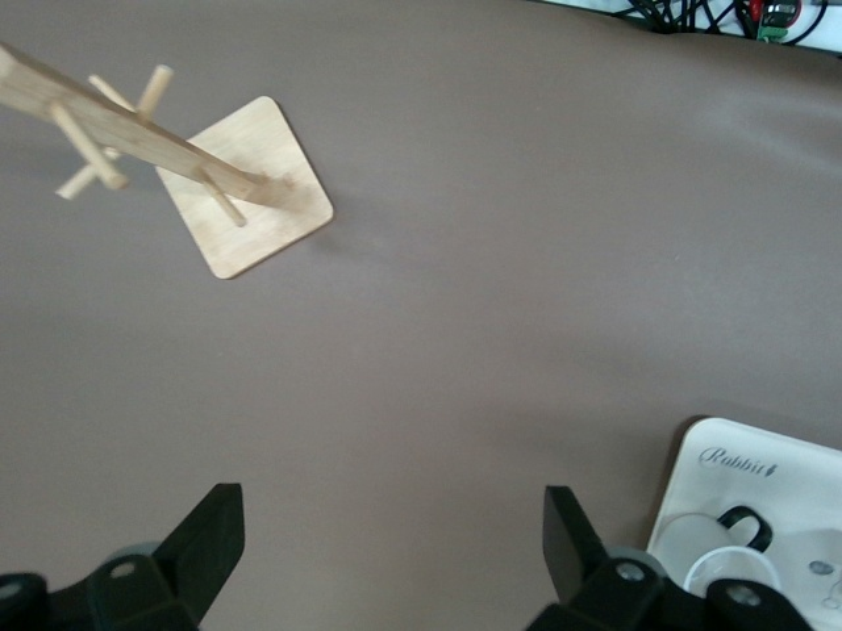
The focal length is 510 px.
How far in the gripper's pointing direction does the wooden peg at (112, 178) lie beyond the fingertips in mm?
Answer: Approximately 113 mm
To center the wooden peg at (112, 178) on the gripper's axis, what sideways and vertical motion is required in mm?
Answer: 154 mm to the left; 128 mm up
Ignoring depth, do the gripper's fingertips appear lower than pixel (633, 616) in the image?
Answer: No
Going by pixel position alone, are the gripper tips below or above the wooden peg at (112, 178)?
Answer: Below
